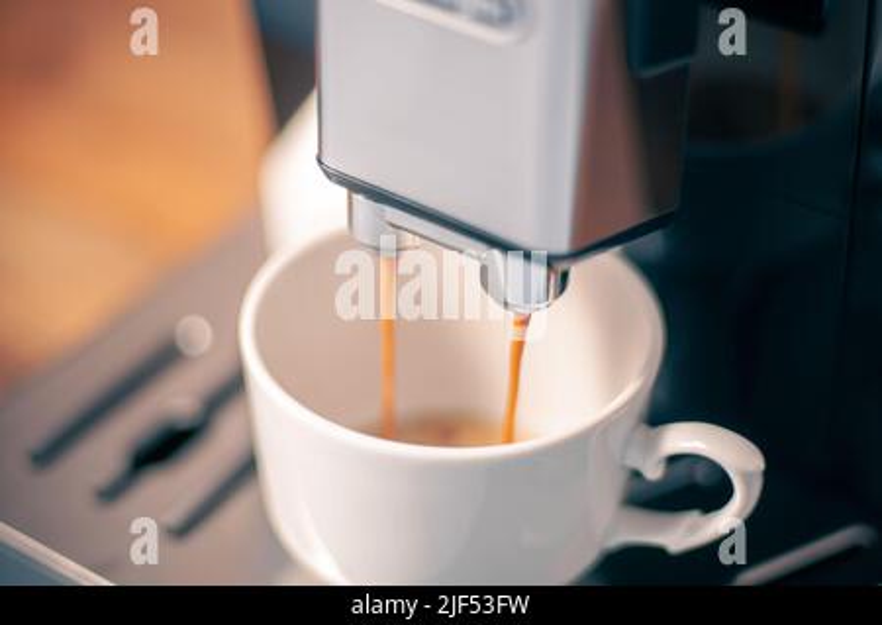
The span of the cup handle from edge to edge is 0.029 m.
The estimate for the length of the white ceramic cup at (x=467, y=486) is 0.110 m.
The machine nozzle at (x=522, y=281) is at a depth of 0.442 m.
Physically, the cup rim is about 0.087 m in length.
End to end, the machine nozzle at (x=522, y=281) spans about 0.017 m.
